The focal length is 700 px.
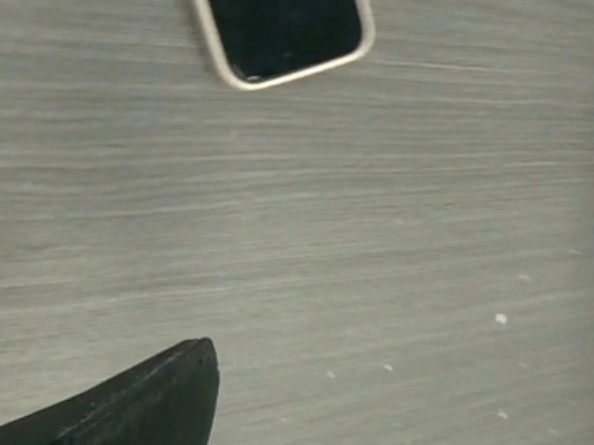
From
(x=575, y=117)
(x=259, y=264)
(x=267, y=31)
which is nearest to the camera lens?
(x=267, y=31)

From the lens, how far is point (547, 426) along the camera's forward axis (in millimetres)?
430

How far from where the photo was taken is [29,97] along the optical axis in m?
0.291

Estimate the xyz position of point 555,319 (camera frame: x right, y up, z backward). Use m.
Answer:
(0.165, -0.061, -0.422)

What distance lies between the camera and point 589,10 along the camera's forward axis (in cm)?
40.6

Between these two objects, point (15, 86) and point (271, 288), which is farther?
point (271, 288)

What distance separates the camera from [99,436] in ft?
0.336

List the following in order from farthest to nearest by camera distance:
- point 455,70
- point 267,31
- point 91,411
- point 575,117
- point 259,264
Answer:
point 575,117 → point 455,70 → point 259,264 → point 267,31 → point 91,411

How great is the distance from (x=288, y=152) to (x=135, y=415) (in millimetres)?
232

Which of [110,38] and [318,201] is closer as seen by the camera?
[110,38]

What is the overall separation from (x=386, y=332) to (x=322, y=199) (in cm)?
8.1

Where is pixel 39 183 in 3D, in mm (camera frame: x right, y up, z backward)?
(-97, 14, -295)

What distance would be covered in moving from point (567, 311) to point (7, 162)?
1.057ft

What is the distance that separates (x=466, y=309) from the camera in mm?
391

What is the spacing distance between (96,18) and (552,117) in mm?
252

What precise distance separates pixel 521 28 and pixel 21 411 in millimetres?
313

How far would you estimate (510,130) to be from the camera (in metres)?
0.390

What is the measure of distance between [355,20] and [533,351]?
229 millimetres

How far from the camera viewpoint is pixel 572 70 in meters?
0.406

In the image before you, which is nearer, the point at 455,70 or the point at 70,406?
the point at 70,406

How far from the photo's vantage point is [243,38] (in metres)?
0.310

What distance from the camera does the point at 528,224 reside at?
0.404 metres

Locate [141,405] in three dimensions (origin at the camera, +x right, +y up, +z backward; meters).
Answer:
(-0.024, -0.029, -0.116)
